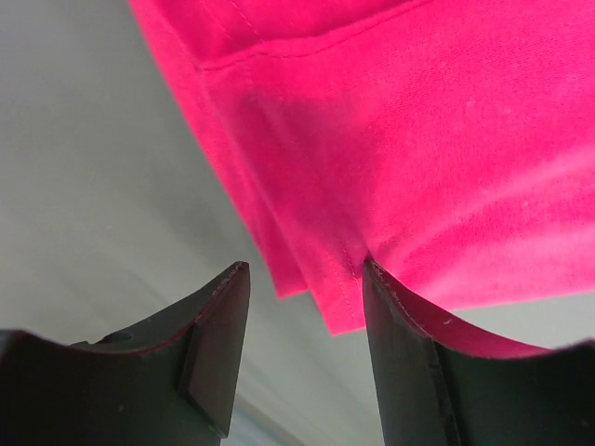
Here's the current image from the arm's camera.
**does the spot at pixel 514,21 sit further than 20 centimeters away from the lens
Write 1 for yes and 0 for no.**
0

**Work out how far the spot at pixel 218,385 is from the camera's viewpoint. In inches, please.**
3.9

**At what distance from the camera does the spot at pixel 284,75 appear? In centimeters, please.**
11.4

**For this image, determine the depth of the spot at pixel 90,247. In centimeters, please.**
17.5

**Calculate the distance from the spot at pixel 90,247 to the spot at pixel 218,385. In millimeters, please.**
115

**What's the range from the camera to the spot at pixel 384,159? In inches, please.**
4.9

